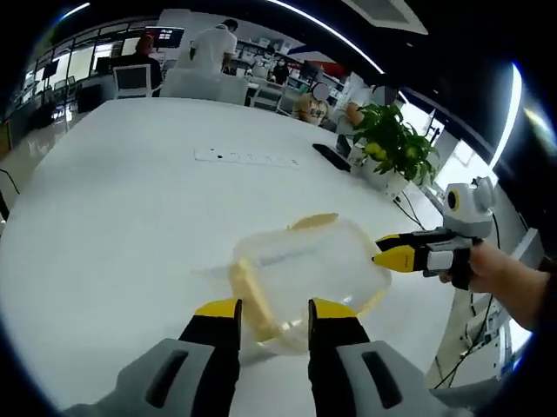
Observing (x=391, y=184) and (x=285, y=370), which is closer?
(x=285, y=370)

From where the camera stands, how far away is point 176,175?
27.6 centimetres

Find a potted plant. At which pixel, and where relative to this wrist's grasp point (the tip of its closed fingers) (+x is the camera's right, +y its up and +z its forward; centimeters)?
(393, 143), offset (40.5, 29.3, 37.4)

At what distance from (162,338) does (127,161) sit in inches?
12.15

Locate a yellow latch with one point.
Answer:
(374, 300)

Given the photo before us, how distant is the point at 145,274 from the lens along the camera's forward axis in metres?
0.152

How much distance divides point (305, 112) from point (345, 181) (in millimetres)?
1982

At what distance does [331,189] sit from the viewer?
1.481 ft

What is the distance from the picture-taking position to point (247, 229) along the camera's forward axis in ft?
0.834

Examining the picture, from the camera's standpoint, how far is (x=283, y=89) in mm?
2541

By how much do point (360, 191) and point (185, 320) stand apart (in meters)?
0.560

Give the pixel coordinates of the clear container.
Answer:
(305, 269)

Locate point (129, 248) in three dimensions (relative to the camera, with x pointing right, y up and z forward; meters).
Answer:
(-0.168, -0.039, 0.160)

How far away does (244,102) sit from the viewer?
85.3cm

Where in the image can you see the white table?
(104, 217)

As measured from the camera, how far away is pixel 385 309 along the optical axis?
234 mm

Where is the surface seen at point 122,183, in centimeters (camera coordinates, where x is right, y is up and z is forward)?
(-24.4, 5.0, 21.5)

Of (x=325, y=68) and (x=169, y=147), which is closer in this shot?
(x=169, y=147)

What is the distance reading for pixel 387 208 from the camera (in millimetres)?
546

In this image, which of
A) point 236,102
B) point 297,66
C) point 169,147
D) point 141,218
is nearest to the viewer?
point 141,218

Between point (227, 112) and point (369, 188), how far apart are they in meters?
0.617
